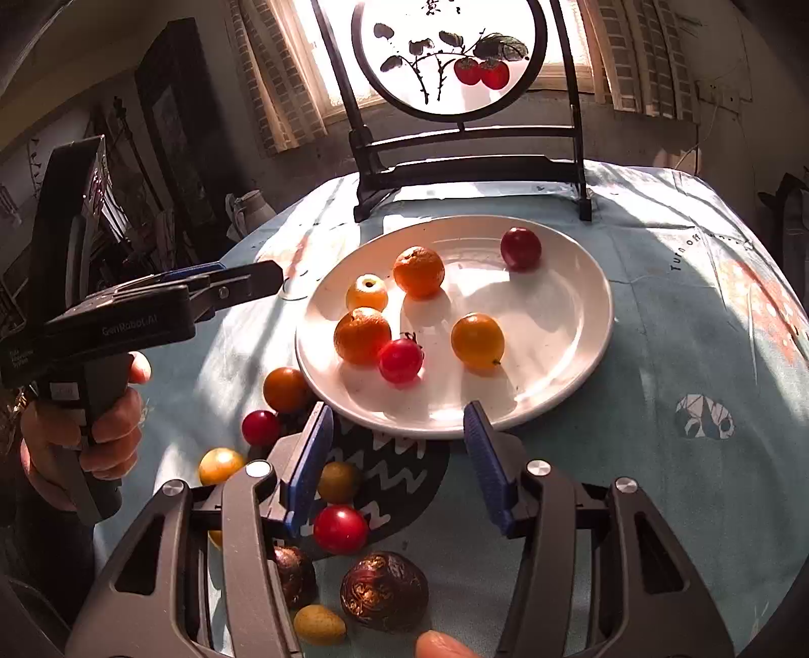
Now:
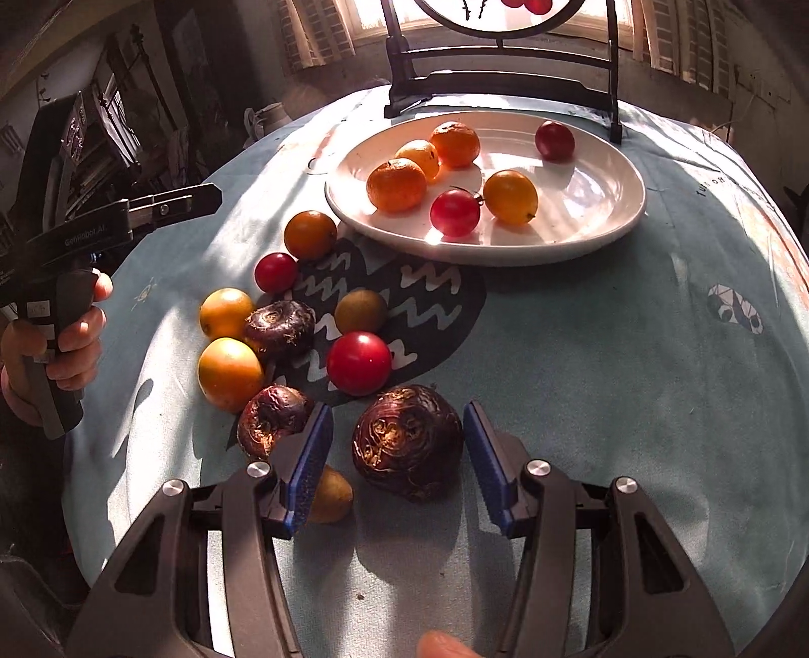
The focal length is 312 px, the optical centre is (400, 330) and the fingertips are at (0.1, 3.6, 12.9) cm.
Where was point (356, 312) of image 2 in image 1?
[333, 486]
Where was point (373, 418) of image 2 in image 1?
[354, 581]
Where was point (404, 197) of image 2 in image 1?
[369, 352]
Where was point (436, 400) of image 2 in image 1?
[403, 567]
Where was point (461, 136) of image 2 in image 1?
[424, 266]
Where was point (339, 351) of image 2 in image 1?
[321, 522]
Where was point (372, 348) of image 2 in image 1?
[349, 521]
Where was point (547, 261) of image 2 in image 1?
[514, 424]
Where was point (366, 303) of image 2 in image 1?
[341, 479]
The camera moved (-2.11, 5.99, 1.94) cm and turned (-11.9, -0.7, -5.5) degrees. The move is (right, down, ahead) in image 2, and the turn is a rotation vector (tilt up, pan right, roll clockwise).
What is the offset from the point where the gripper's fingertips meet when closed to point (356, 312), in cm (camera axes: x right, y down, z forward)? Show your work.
Match in image 1: (333, 486)
Lens distortion: too large to triangulate
Depth by eye ≈ 15.6 cm
Right of the camera = (x − centre x) × depth / focal length = (356 − 400) × 15.6 / 312 = -2.2 cm
Down from the camera = (y − centre y) × depth / focal length = (312 − 330) × 15.6 / 312 = -0.9 cm
Offset = (right, down, depth) − fingertips = (-2.2, -0.9, 15.6) − (0.1, 3.6, 12.9) = (-2.3, -4.5, 2.7) cm
Would the fingertips close on that exact spot? no
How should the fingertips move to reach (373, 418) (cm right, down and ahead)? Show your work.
Match in image 1: (354, 581)
Lens distortion: too large to triangulate
Depth by eye ≈ 11.9 cm
Right of the camera ≈ -1.1 cm
Down from the camera ≈ 3.5 cm
Offset = (right, down, depth) − fingertips = (-1.1, 3.5, 11.9) − (0.1, 3.6, 12.9) = (-1.2, -0.1, -1.0) cm
Would the fingertips close on that exact spot? yes
